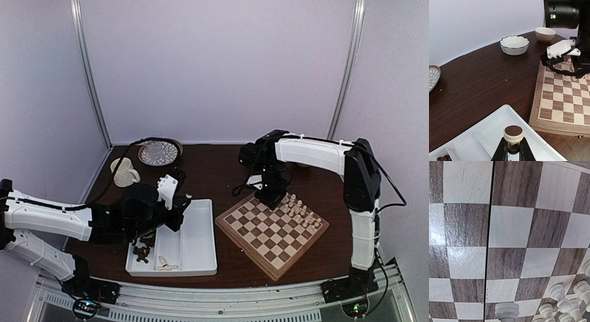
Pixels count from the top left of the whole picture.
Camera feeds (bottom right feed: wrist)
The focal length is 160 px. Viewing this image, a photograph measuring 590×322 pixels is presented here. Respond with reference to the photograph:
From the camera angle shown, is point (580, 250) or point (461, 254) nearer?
point (461, 254)

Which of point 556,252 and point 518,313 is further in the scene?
point 556,252

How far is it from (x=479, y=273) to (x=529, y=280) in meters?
0.045

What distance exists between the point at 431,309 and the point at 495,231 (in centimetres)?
10.6

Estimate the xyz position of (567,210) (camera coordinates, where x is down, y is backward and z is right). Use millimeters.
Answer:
(-22, -106, 41)

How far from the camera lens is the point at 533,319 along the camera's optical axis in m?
0.171

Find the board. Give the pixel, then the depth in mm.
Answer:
(465,230), 99 mm

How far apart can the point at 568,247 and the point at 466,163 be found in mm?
98

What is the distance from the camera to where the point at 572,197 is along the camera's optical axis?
0.334 feet

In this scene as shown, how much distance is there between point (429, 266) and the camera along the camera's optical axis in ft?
0.355

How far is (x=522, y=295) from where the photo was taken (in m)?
0.143

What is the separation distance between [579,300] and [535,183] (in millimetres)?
151

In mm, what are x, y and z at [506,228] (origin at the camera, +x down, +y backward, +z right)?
(-8, -105, -2)

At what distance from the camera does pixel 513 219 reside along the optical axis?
0.102 meters

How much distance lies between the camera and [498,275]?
0.405ft

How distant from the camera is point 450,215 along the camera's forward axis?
0.303 ft

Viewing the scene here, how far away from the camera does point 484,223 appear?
0.327 feet

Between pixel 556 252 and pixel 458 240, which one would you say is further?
pixel 556 252
